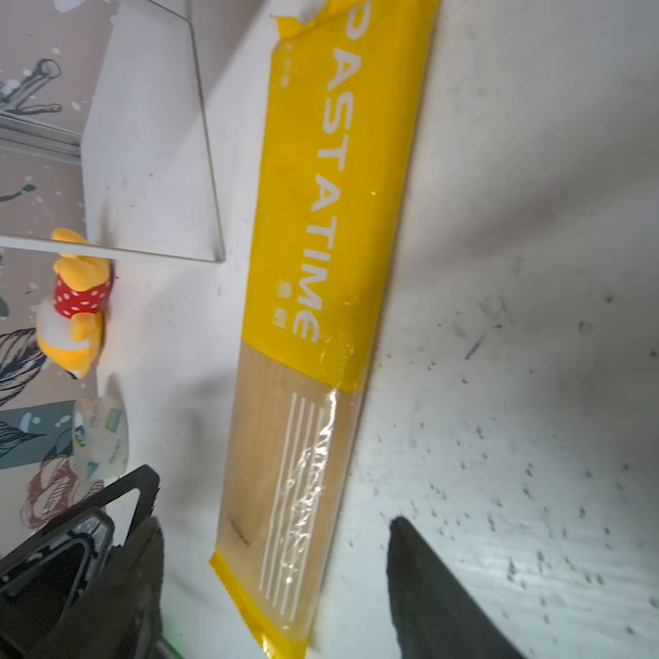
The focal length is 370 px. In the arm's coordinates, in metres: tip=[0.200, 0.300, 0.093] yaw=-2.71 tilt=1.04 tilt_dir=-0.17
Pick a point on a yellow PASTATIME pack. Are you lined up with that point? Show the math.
Yellow PASTATIME pack: pixel (346, 62)
Spot straight below the gripper: (445, 468)
Gap right in the picture ≈ -0.023 m
Gap up in the picture ≈ 0.153 m
Picture right, in the arm's axes = (cos(yaw), sin(yaw)) = (cos(-2.71), sin(-2.71)) = (-0.908, -0.418)
Picture up, in the arm's axes = (-sin(yaw), cos(yaw)) = (0.418, -0.908)
Move = gap right × picture right + gap up × picture up = -0.023 × (-0.908, -0.418) + 0.153 × (0.418, -0.908) = (0.085, -0.129) m
New position = tip + move = (0.200, 0.300) + (0.085, -0.129) = (0.285, 0.171) m
Distance to move = √(0.085² + (-0.129)²) = 0.154 m
Lined up (within 0.02 m)? 0.154 ≥ 0.02, so no
